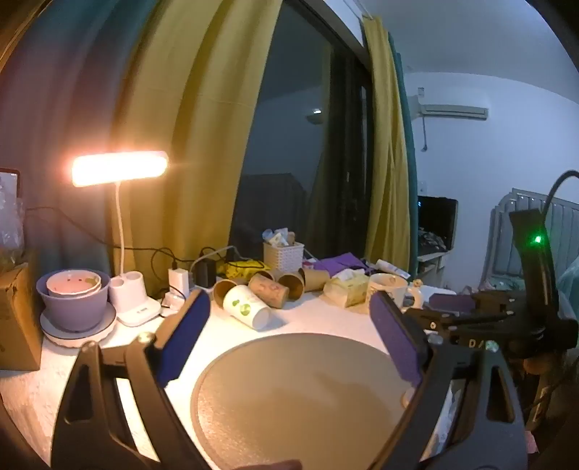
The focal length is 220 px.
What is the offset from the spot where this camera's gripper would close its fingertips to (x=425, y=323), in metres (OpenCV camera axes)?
(0.121, 0.043, 0.026)

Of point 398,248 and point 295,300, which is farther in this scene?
point 398,248

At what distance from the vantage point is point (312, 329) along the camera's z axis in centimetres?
41.8

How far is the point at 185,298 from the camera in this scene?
16.86 inches

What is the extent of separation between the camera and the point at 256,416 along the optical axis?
0.635 feet

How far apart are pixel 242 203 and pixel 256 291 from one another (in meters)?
0.485

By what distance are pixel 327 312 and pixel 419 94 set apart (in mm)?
2395

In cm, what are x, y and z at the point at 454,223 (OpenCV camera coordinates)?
(144.7, -8.8, 152.7)

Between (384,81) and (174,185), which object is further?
(384,81)

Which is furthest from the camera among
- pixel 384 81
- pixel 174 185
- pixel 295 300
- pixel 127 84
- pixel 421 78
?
pixel 421 78

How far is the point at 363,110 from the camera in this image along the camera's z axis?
1.253 m

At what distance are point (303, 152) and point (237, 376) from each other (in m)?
1.116

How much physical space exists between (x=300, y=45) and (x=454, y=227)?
1.835 m

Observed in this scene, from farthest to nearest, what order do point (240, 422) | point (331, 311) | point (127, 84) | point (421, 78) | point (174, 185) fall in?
point (421, 78), point (331, 311), point (174, 185), point (127, 84), point (240, 422)

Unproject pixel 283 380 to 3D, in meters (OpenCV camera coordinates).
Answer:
(-0.006, 0.206, 0.263)

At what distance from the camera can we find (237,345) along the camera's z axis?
34.2 centimetres

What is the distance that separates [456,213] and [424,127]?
0.963m

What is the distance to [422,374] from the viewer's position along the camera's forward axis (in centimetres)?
6.1

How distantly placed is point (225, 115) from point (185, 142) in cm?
12.2

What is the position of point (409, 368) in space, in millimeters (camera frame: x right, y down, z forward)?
(51, 56, 70)

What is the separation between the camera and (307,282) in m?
0.583

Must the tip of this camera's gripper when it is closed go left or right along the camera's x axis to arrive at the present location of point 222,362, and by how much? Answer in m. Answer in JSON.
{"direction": "left", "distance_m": 0.099}

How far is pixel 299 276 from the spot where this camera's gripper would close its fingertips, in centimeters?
45.0

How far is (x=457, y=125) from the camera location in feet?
5.125

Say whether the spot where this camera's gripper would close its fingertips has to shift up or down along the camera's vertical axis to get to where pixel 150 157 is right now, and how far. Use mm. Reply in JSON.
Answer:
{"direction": "up", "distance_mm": 147}

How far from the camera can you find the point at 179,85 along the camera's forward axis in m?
0.407

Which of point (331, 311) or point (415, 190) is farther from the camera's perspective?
point (415, 190)
